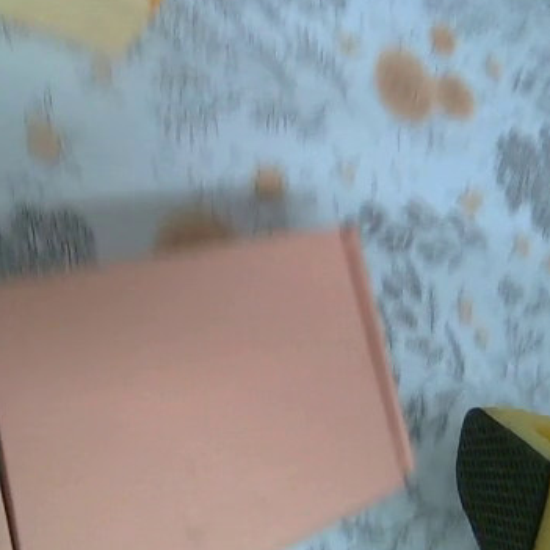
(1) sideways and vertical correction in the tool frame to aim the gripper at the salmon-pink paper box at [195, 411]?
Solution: left 0.9 cm; down 7.2 cm
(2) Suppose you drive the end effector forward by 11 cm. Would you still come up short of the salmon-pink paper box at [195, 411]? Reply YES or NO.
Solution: NO
